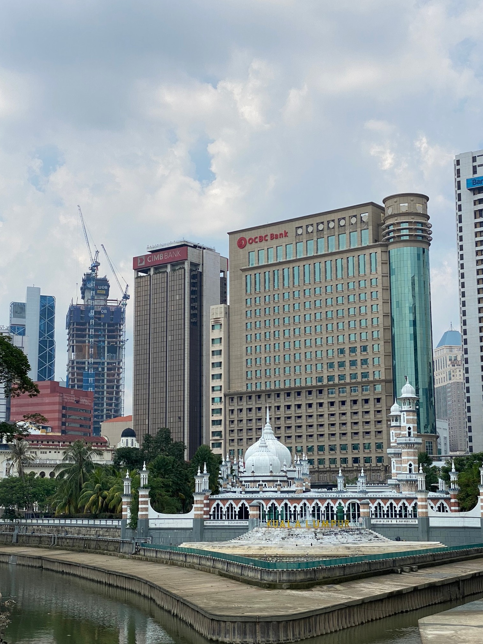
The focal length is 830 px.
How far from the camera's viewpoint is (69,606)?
61.5 m

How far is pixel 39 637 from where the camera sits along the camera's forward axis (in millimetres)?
49245

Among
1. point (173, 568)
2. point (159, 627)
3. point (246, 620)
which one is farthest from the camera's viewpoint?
point (173, 568)

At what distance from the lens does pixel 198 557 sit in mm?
70331

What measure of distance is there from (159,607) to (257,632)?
55.7ft

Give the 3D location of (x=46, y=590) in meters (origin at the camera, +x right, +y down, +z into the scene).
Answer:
(-16.81, 23.11, 71.19)

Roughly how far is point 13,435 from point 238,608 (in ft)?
66.9

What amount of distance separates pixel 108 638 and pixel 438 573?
92.5ft

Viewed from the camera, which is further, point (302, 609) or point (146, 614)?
point (146, 614)

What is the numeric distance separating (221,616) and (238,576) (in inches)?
665

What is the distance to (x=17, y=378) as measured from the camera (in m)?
54.8

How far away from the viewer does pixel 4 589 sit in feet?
238

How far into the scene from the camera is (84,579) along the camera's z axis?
77.8m

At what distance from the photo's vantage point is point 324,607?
155 ft

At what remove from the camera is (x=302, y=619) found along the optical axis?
45125 mm

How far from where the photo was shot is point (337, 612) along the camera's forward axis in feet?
158

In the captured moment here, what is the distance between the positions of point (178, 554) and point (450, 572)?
78.4ft

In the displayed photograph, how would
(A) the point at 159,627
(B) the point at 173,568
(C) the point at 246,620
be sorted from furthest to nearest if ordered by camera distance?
(B) the point at 173,568 > (A) the point at 159,627 > (C) the point at 246,620

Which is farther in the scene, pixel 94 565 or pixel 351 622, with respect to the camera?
pixel 94 565

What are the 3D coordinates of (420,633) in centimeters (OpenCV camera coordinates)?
(913, 1585, 4201)

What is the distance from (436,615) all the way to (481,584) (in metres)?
21.4

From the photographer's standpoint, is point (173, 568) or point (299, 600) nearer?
point (299, 600)

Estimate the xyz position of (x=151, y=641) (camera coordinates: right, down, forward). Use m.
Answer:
(-5.23, 18.50, 47.87)
